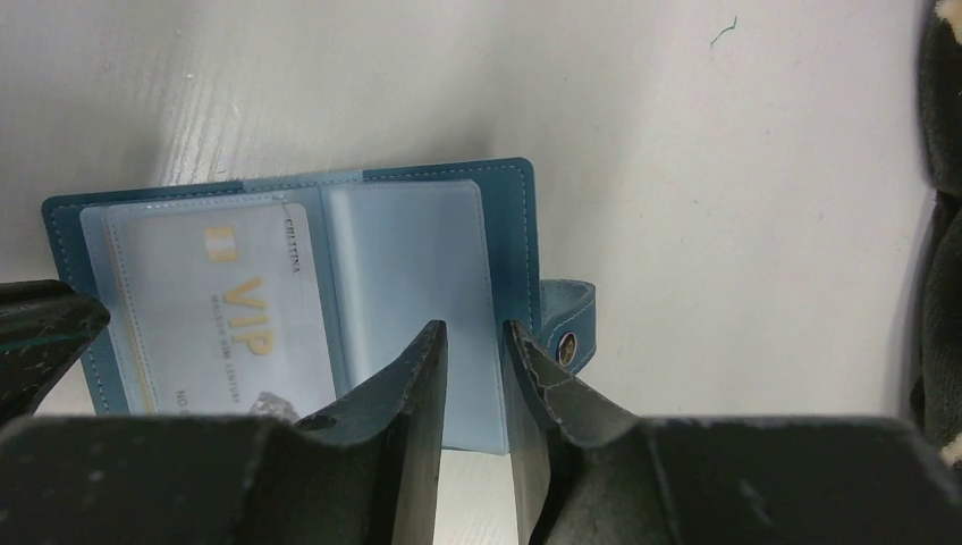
Input: If a marble started at the pale credit card at pixel (214,263) and rolled straight toward the right edge of the photo, would it cross the photo's centre line? Return JSON.
Output: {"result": "yes"}
Input: If this image were rotated 180 degrees, which side of the wallet would the gripper be on, left or right? Return JSON.
Output: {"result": "left"}
Input: Hit the wallet from its left side, as seen in the image: would it move toward the picture's middle? Return JSON.
Output: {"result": "yes"}
